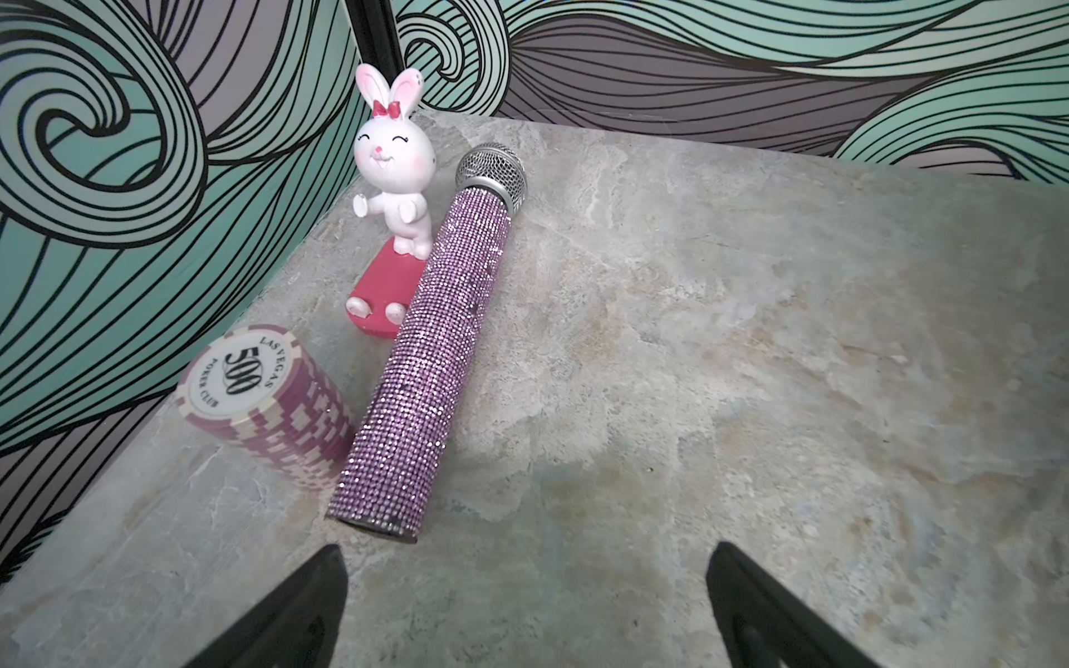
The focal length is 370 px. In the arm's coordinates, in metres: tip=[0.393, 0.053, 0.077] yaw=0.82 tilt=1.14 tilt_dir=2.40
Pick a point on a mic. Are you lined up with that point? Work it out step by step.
Mic: at (428, 347)
Going straight down, the gripper lands at: (530, 591)
Offset right in the picture ≈ -0.048 m
Offset up in the picture ≈ 0.091 m
Picture right, in the arm's axes = (cos(yaw), sin(yaw)) = (cos(0.82), sin(0.82)) = (0.682, 0.731)
Picture up, in the arm's axes = (-sin(yaw), cos(yaw)) = (-0.731, 0.682)
Move = offset right × picture right + offset up × picture up = -0.048 × (0.682, 0.731) + 0.091 × (-0.731, 0.682) = (-0.099, 0.027) m
Target = tip + move = (0.393, 0.053) + (-0.099, 0.027) = (0.294, 0.080) m
Distance to move = √((-0.099)² + 0.027²) = 0.103 m
Lined up (within 0.02 m)? 0.103 ≥ 0.02, so no
